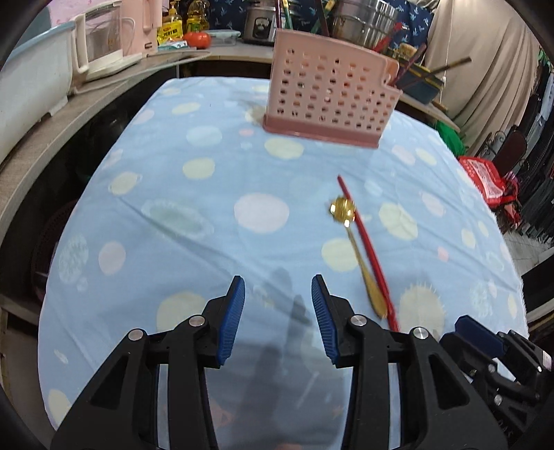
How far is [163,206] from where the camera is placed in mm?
176

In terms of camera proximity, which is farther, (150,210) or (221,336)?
(150,210)

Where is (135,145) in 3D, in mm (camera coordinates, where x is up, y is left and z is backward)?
(105, 189, -225)

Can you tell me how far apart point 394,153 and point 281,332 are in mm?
318

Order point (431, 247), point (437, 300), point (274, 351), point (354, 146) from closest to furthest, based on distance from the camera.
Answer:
point (274, 351) → point (437, 300) → point (431, 247) → point (354, 146)

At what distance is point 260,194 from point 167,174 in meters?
0.103

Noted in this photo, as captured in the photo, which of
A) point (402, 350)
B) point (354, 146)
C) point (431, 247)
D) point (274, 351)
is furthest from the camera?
point (354, 146)

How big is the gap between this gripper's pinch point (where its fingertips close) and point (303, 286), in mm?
33

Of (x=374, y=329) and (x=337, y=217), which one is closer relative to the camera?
(x=374, y=329)

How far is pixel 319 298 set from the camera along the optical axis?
105 mm

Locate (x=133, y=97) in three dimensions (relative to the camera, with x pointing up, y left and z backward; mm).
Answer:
(319, 362, -372)

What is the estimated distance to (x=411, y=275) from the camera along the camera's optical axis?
0.565 ft

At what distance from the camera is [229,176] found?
0.688 feet

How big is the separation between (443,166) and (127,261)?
1.690ft

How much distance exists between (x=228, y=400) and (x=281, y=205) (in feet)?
0.549

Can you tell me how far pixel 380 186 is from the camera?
24.0 centimetres

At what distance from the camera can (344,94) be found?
0.228 meters

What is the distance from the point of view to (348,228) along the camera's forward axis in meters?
0.194

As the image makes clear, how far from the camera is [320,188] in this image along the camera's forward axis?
8.66 inches

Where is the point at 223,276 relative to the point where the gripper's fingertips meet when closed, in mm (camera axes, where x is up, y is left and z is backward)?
(-3, 39, -19)

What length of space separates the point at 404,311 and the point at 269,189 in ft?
0.560

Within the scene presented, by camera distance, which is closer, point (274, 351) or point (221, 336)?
point (221, 336)

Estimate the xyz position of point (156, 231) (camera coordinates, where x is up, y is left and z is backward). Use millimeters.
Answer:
(-6, 103, -160)

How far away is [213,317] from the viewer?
0.269 ft

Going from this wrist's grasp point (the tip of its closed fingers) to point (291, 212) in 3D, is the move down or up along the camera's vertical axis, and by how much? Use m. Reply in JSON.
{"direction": "up", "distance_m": 0.046}

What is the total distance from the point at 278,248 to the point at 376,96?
0.238 meters

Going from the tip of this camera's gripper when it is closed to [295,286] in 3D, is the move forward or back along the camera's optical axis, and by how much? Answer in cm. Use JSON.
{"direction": "forward", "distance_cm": 2.3}
